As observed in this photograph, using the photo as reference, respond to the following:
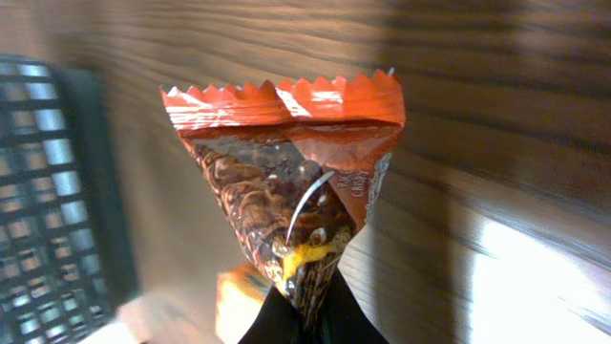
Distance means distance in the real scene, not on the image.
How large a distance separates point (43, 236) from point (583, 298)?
1.401 ft

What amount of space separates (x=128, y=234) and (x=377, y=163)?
0.422m

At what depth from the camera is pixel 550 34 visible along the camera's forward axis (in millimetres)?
77

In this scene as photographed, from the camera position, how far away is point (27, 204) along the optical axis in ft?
1.008

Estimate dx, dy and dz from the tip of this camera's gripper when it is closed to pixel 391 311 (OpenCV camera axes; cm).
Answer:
(3.9, 2.6, 3.9)

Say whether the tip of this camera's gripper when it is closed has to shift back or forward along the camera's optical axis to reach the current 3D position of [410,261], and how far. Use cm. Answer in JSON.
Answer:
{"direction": "forward", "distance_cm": 2.6}

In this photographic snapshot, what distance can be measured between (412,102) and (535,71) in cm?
3.4

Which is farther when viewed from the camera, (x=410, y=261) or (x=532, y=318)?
(x=410, y=261)

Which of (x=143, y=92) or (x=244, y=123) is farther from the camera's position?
(x=143, y=92)

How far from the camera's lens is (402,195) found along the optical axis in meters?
0.116

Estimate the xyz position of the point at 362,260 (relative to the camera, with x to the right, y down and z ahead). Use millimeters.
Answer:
(27, 40, 138)

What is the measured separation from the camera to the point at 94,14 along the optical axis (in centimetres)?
30.0

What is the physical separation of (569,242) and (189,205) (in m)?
0.238

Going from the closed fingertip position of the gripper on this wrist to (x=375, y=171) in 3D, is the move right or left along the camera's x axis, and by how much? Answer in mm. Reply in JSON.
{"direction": "right", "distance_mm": 18}

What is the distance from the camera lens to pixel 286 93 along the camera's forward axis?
0.277 ft

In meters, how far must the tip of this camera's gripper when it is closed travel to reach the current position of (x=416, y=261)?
0.050

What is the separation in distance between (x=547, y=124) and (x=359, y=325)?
0.072 metres

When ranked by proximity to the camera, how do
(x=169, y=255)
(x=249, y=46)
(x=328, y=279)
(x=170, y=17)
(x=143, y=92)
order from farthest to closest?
1. (x=169, y=255)
2. (x=143, y=92)
3. (x=170, y=17)
4. (x=249, y=46)
5. (x=328, y=279)

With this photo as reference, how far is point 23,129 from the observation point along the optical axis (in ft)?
0.959

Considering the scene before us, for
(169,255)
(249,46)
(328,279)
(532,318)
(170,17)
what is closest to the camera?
(328,279)

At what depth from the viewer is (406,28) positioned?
0.330 ft

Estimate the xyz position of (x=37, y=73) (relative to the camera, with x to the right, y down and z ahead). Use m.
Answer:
(-0.265, -0.097, 0.307)

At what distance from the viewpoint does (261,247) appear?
2.81 inches

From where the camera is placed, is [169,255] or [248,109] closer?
[248,109]

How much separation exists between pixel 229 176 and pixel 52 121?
1.092 feet

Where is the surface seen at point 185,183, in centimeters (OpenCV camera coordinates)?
(-9.4, 1.1, 24.8)

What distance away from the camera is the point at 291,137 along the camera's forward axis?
80 mm
